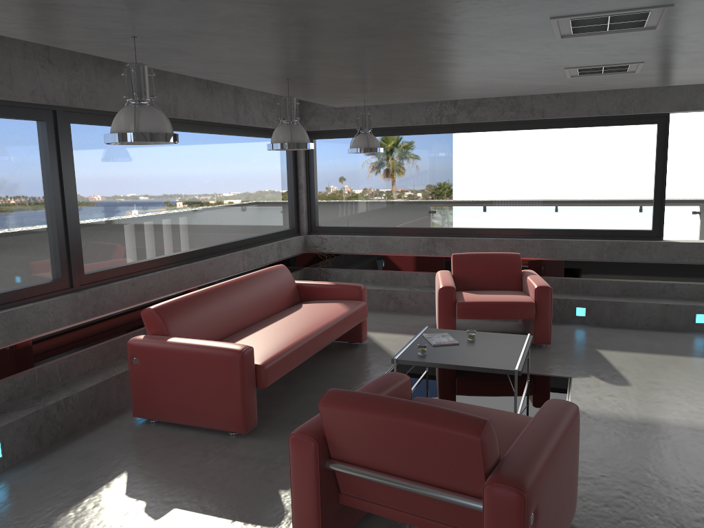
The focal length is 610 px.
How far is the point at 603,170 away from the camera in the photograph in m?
7.50

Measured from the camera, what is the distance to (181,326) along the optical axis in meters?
4.89

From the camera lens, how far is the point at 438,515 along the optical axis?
9.07 ft

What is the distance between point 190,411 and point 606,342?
14.6 ft

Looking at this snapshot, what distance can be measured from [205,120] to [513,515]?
533 cm

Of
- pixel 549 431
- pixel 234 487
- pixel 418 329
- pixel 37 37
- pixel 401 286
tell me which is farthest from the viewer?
pixel 401 286

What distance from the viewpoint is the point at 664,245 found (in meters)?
7.21

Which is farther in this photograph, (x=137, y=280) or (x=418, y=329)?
(x=418, y=329)

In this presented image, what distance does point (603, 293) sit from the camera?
7.54 metres

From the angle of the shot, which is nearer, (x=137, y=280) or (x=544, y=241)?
(x=137, y=280)

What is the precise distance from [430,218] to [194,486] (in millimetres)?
5435

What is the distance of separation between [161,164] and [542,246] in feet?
15.3

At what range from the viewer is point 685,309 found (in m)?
6.89

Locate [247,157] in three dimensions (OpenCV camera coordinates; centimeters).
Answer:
(-131, -133, 764)

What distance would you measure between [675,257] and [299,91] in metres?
4.81

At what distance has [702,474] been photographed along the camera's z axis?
3.76m

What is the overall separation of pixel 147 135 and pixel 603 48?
2891 mm

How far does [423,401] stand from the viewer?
367 centimetres

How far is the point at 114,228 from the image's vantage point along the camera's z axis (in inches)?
218

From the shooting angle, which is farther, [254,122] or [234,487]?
[254,122]

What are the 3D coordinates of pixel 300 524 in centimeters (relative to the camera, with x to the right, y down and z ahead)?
(-25, 128, 299)

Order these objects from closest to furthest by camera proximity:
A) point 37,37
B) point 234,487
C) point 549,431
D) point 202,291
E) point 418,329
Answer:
point 549,431, point 37,37, point 234,487, point 202,291, point 418,329

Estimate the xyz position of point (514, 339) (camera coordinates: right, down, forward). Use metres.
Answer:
(1.40, 0.65, 5.25)
